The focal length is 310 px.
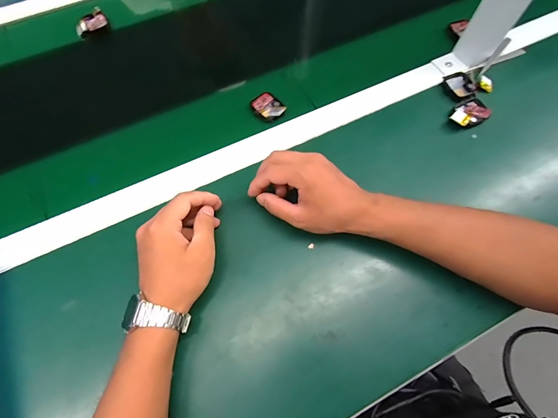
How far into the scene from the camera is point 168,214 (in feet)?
0.968

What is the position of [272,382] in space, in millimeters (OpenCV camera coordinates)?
(-6, 176, 318)

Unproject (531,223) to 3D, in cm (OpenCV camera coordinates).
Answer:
(25.2, 1.5, 31.2)

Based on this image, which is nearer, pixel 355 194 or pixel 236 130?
pixel 355 194

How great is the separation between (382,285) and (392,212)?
84 mm

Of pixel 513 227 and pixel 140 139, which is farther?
pixel 140 139

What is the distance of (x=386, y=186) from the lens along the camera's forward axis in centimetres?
41.8

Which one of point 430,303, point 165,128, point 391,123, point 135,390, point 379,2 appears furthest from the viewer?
point 379,2

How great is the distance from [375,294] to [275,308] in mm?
112

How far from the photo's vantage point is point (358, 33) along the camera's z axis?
0.786 meters

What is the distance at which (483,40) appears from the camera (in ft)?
1.516

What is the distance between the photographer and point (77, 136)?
1.177 m

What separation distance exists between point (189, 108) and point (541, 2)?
77.3 cm

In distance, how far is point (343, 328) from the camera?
0.332 meters

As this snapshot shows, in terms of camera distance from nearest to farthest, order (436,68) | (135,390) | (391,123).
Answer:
(135,390)
(391,123)
(436,68)

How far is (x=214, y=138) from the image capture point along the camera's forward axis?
23.73 inches

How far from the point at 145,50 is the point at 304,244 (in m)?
1.048

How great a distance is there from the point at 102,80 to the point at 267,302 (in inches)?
44.67

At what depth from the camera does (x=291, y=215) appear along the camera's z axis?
1.084 ft

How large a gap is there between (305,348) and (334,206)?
5.97 inches

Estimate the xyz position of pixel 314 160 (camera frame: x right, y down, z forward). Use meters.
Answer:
(0.036, -0.049, 0.322)

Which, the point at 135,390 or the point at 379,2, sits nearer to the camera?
the point at 135,390

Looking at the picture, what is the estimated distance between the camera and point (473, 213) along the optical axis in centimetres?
32.5
